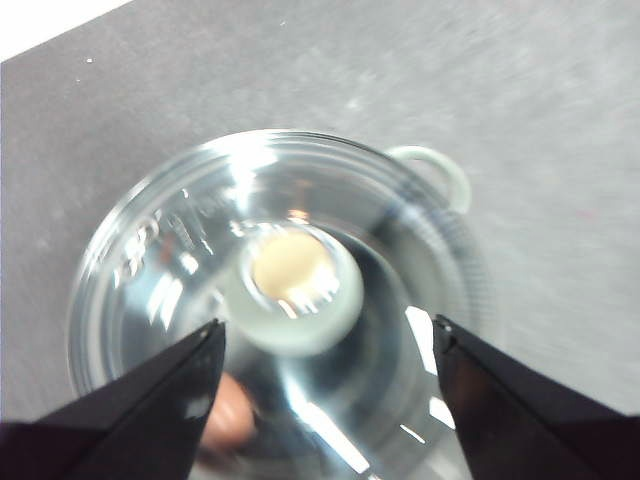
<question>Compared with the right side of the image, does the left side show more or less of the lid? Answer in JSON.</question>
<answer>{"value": "more"}</answer>
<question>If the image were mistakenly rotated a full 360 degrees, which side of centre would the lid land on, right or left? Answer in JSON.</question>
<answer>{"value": "left"}</answer>
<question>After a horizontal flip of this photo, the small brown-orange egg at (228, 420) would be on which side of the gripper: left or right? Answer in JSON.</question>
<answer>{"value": "right"}</answer>
